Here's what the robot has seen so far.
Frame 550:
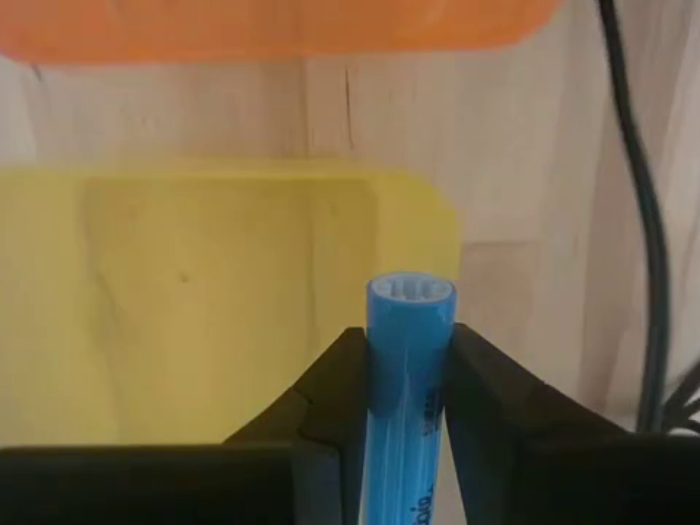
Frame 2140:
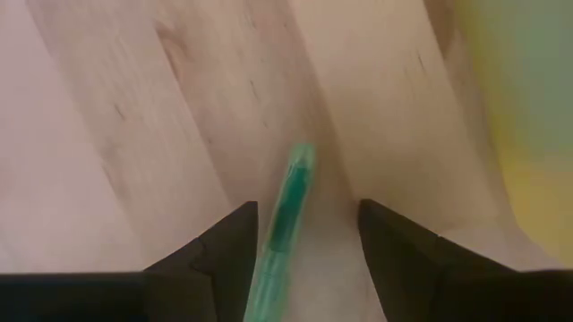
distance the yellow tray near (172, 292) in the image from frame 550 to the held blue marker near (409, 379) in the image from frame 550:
12.2 cm
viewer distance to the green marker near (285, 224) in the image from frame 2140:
11.6 cm
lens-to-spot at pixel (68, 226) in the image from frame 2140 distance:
13.2 cm
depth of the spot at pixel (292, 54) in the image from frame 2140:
10.7 cm
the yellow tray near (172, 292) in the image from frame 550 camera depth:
18.5 cm
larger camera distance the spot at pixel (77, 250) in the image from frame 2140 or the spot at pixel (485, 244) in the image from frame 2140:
the spot at pixel (77, 250) in the image from frame 2140
